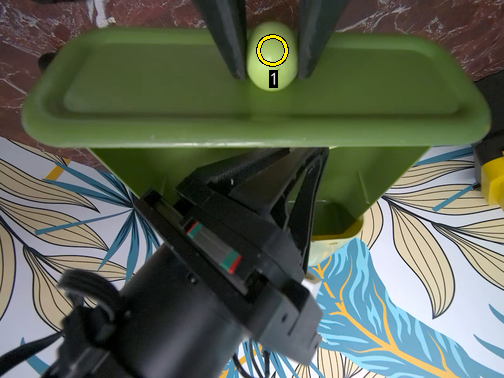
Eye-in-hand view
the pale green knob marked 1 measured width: 2 centimetres
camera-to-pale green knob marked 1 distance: 8 centimetres
